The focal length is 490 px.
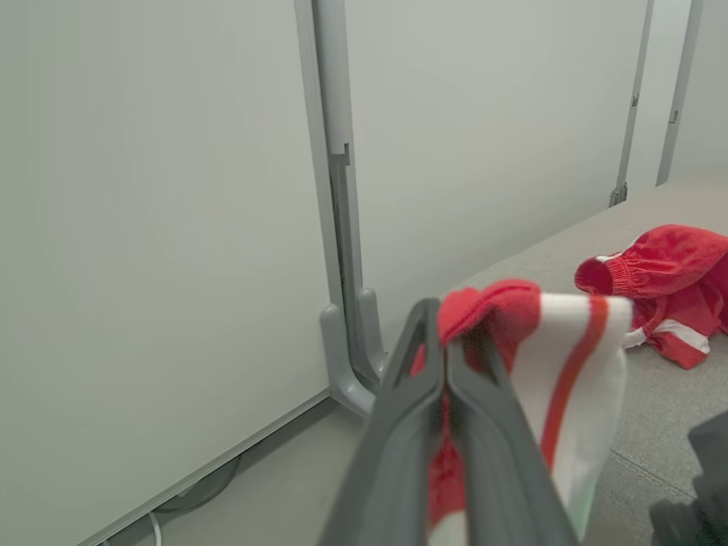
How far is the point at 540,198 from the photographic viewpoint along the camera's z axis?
1.189m

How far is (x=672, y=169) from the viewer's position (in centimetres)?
135.1

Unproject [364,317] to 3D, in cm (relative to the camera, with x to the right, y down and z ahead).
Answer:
(0.4, 8.1, 89.7)

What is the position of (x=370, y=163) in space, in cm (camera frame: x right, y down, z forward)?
(1.3, -17.9, 80.5)

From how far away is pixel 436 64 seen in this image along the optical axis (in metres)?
0.824

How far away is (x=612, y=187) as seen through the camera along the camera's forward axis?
1.457 meters

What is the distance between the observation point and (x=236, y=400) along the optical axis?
30.63 inches

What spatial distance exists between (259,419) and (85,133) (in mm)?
479

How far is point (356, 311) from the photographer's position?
2.916ft

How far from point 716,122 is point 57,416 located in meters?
1.574

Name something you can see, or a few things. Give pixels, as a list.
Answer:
- cloth [566, 374]

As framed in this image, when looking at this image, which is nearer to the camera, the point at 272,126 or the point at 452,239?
the point at 272,126

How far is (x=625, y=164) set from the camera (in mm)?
1466

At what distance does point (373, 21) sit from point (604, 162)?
3.124 feet

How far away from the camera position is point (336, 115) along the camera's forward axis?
0.737 meters

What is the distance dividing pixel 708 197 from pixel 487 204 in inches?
17.70

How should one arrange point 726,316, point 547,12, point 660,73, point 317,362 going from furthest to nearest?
point 660,73
point 547,12
point 317,362
point 726,316

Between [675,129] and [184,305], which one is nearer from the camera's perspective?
[184,305]
